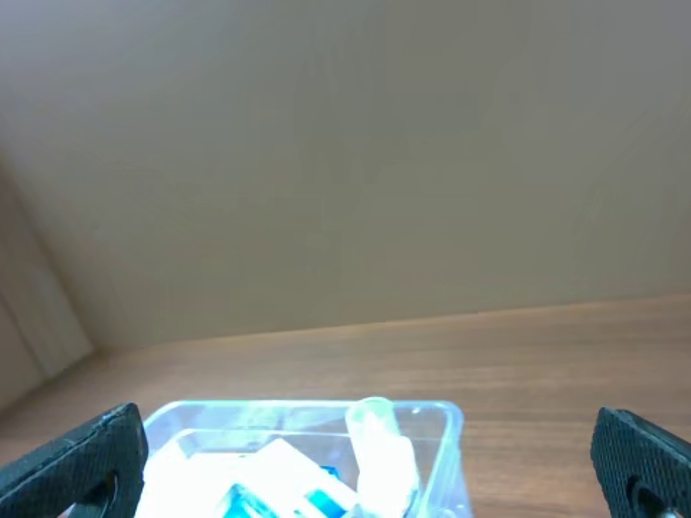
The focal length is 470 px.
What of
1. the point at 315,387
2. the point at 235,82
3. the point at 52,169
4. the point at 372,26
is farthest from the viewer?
the point at 52,169

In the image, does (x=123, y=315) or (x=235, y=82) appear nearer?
(x=235, y=82)

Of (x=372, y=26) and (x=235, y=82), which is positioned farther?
(x=235, y=82)

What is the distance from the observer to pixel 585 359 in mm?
492

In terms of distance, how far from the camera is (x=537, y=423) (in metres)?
0.428

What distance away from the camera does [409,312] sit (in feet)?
2.345

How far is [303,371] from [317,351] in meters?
0.053

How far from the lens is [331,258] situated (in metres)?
0.730

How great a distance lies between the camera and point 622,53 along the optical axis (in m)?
0.474

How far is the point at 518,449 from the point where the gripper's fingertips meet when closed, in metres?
0.373

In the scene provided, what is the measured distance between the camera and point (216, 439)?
47.8 cm

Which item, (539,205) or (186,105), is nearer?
(539,205)

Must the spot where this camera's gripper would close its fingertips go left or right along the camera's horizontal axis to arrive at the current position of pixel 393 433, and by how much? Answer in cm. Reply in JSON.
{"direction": "right", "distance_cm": 2.4}

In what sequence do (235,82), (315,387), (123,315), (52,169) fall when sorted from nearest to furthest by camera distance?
(315,387) → (235,82) → (52,169) → (123,315)

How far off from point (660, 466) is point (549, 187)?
54.2cm

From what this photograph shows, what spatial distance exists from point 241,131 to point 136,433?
0.659 metres

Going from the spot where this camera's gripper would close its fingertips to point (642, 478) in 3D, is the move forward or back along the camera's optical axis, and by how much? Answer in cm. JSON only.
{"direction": "back", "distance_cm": 1.9}

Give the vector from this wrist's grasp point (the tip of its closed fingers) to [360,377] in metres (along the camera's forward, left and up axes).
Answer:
(0.513, -0.013, -0.120)

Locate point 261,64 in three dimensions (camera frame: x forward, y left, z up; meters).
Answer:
(0.647, 0.114, 0.267)

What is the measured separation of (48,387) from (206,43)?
724mm

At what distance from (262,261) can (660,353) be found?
576 mm

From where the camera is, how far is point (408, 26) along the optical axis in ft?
1.809

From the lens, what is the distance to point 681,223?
0.514m

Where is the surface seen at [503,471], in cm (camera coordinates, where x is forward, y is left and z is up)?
(39.2, -13.6, -18.3)

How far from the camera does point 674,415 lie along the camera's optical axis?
0.383 meters

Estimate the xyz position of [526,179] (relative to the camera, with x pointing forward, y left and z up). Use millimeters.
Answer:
(566, -226, 100)
